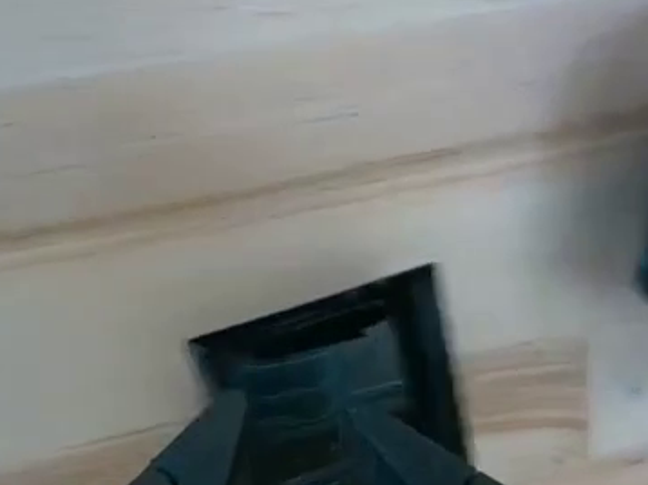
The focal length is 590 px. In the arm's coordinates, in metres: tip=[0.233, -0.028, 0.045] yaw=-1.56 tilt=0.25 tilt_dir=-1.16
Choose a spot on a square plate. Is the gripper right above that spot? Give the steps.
Square plate: at (337, 389)
Where the gripper would land: (251, 354)
Offset right in the picture ≈ 0.023 m
Offset up in the picture ≈ -0.010 m
Picture right, in the arm's axes = (cos(yaw), sin(yaw)) = (cos(-1.56), sin(-1.56)) = (0.011, -1.000)
Picture up, in the arm's axes = (-sin(yaw), cos(yaw)) = (1.000, 0.011)
Move = offset right × picture right + offset up × picture up = 0.023 × (0.011, -1.000) + (-0.010) × (1.000, 0.011) = (-0.010, -0.023) m
New position = tip + move = (0.233, -0.028) + (-0.010, -0.023) = (0.223, -0.051) m
Distance to move = √((-0.010)² + (-0.023)²) = 0.025 m
Lined up (within 0.02 m)? 0.025 ≥ 0.02, so no
